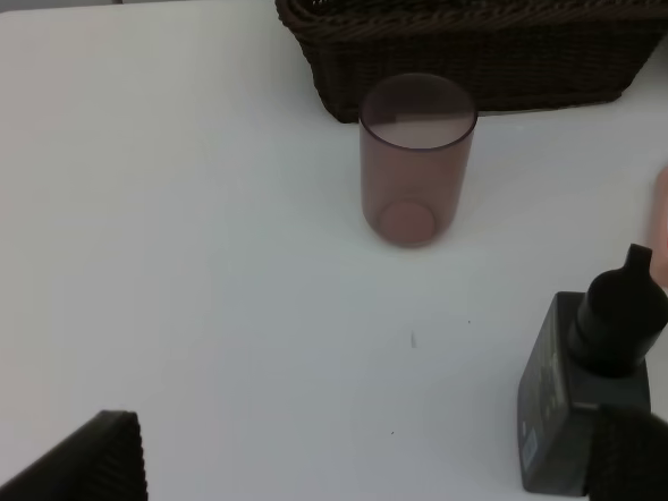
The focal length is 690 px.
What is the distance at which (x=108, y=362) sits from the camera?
0.392 metres

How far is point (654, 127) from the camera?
51.0 cm

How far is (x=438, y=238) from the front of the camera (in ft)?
1.460

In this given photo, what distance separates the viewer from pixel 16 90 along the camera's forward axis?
0.557 metres

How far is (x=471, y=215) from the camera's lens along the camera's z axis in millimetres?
458

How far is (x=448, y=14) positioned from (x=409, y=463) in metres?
0.272

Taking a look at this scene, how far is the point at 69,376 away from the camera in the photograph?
0.387 metres

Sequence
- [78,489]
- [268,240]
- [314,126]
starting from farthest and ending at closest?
1. [314,126]
2. [268,240]
3. [78,489]

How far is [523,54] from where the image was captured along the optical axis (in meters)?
0.470

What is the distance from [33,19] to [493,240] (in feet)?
1.493

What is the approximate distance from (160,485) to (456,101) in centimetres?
26.0

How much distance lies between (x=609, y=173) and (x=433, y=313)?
0.176m

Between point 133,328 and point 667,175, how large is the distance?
1.138 feet

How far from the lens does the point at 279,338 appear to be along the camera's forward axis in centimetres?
39.9

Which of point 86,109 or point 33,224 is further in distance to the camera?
point 86,109

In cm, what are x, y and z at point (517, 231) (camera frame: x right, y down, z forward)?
(12.0, -1.2, 44.7)

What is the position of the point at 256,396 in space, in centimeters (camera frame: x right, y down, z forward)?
(-4.2, 7.9, 37.5)

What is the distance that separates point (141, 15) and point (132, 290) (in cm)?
31.1

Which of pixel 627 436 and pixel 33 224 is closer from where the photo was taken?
pixel 627 436

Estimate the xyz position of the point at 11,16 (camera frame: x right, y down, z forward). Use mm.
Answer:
(-287, -209, 628)

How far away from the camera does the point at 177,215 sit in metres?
0.464

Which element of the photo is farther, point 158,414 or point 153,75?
point 153,75

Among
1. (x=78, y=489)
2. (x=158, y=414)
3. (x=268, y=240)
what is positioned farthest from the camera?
(x=268, y=240)
